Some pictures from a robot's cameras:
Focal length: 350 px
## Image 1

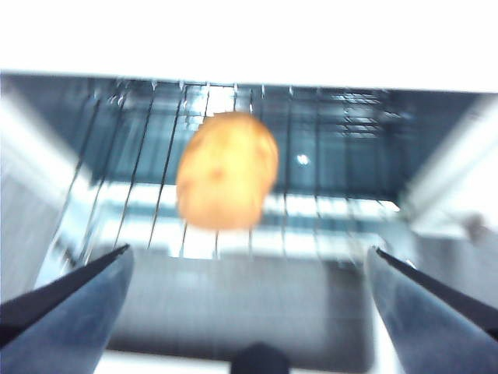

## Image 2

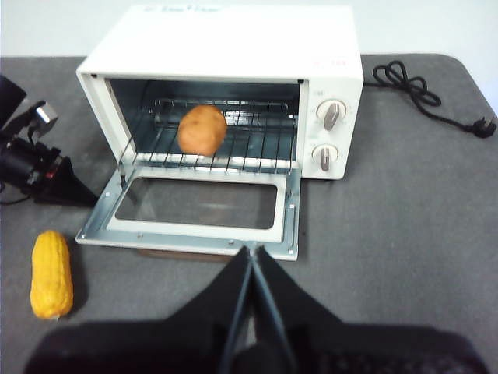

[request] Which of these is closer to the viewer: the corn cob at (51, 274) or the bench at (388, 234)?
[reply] The corn cob.
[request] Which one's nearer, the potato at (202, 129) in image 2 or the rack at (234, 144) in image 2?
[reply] The potato.
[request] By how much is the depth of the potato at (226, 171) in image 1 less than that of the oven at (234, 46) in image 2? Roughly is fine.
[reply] 26 cm.
